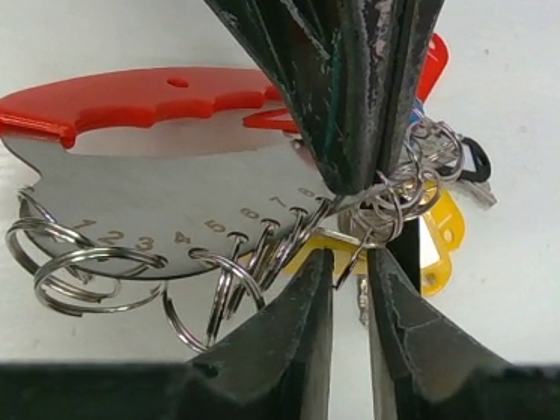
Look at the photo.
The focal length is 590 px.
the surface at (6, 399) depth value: 35 millimeters
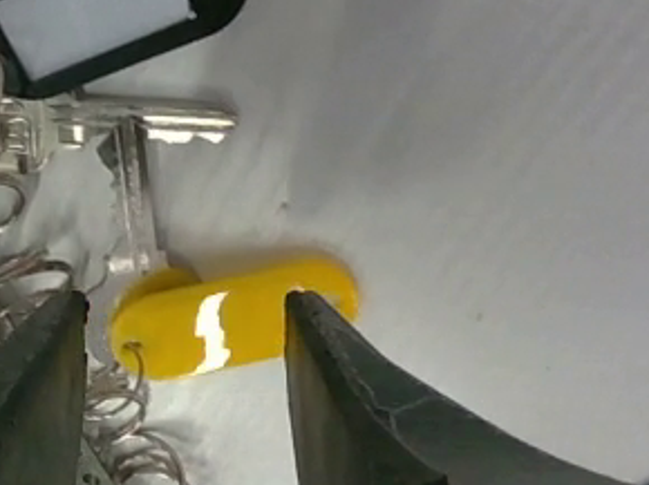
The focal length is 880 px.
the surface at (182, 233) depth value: 164 millimeters
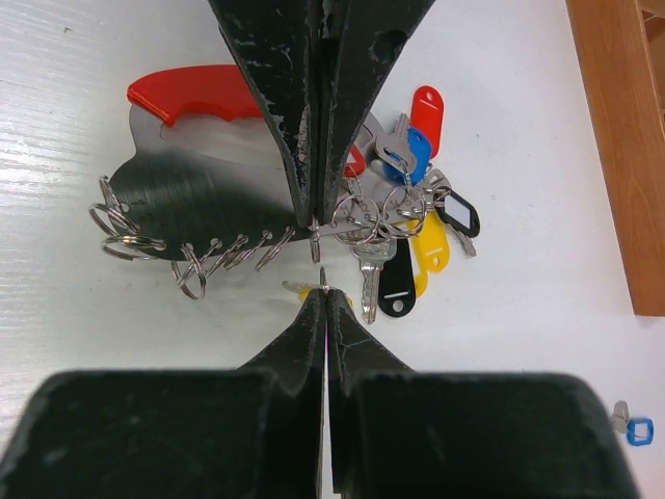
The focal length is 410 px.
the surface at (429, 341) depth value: 231 millimeters
